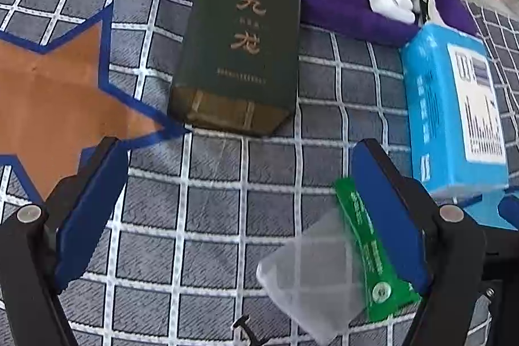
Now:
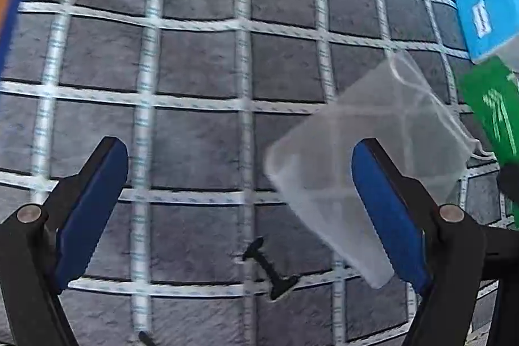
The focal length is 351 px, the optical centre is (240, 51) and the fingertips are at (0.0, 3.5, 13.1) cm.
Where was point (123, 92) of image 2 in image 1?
[165, 229]
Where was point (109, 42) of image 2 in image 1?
[155, 195]
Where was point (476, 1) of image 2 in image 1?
[424, 153]
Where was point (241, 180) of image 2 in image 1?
[236, 283]
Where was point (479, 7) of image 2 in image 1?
[425, 159]
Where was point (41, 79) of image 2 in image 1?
[110, 217]
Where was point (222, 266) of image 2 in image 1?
[222, 330]
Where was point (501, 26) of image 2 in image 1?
[436, 178]
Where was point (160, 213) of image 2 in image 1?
[186, 299]
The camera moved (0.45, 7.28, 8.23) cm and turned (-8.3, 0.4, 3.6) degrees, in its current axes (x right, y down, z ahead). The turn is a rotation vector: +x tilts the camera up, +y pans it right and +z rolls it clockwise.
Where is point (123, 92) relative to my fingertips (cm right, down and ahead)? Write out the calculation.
Same point in image 1: (165, 229)
Lens distortion: too large to triangulate
Estimated depth ≈ 14.1 cm
Right of the camera ≈ -4.9 cm
Down from the camera ≈ 1.7 cm
From the fingertips = (right, down, depth) − fingertips = (-4.9, 1.7, 14.1) − (0.0, 3.5, 13.1) = (-4.9, -1.8, 1.0) cm
If I closed now, would that point be between the fingertips? no
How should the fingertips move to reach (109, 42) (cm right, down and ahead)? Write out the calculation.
Same point in image 1: (155, 195)
Lens distortion: too large to triangulate
Estimated depth ≈ 14.9 cm
Right of the camera ≈ -5.8 cm
Down from the camera ≈ -0.4 cm
From the fingertips = (right, down, depth) − fingertips = (-5.8, -0.4, 14.9) − (0.0, 3.5, 13.1) = (-5.8, -3.9, 1.8) cm
If I closed now, would that point be between the fingertips? no
